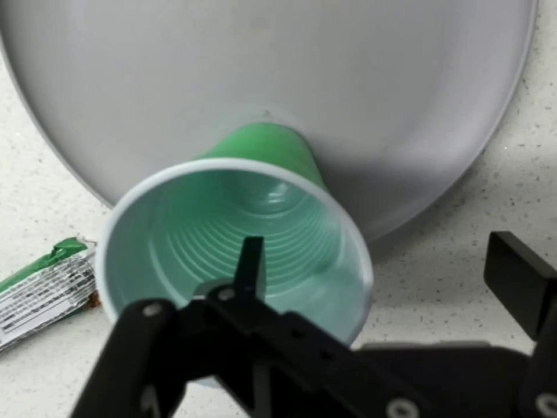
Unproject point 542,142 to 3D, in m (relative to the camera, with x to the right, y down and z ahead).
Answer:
(0.152, -0.038, 0.237)

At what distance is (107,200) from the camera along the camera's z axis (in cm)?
25.1

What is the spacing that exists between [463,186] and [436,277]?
0.211 ft

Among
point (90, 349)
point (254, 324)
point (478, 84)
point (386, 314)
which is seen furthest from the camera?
point (90, 349)

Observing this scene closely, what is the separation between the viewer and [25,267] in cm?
28.0

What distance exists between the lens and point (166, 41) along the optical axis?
22.7 centimetres

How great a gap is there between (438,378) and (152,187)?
3.65 inches

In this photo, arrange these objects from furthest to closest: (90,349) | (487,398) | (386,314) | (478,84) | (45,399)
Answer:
1. (45,399)
2. (90,349)
3. (386,314)
4. (478,84)
5. (487,398)

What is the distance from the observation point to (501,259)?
148 millimetres

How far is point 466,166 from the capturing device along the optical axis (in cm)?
22.9

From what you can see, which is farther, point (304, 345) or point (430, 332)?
point (430, 332)

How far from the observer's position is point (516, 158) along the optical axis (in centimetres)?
24.2

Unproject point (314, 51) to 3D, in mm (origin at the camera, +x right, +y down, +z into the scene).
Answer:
(19, -84, 224)

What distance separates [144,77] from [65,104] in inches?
1.80

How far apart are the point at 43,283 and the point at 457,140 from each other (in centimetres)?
26.1

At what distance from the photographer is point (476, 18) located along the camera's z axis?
0.21 meters

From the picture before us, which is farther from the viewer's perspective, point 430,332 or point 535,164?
point 430,332

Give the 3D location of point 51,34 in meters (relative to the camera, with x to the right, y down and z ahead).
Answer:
(-0.117, -0.091, 0.225)

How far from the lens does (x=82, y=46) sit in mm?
228

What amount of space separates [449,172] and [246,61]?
0.13m

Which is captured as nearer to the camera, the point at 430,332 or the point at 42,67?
the point at 42,67

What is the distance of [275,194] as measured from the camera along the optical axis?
24.9cm
